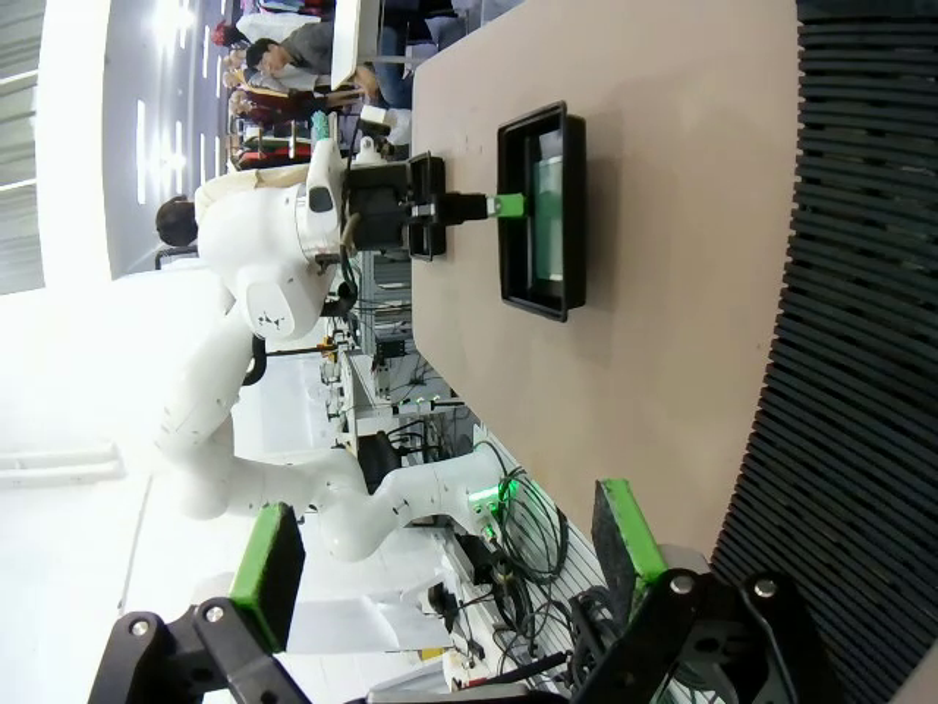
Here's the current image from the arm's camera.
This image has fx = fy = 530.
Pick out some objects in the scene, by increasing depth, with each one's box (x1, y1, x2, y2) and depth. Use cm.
- black ribbed mat: [712, 0, 938, 703]; 24.7 cm
- black plastic tray: [498, 103, 586, 321]; 50.9 cm

